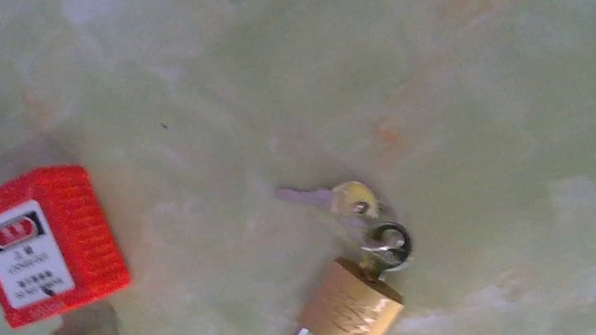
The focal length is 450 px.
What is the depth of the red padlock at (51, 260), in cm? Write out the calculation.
Real size: about 4.4 cm
Endpoints: (15, 179), (73, 308)
Size in pixels = sqrt((73 - 15)^2 + (308 - 179)^2) = 141 px
Distance from the camera = focal length * real size / size in pixels = 450 * 4.4 / 141 = 14.0 cm
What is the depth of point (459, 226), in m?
0.135
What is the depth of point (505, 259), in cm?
13.4
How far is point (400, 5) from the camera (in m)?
0.125
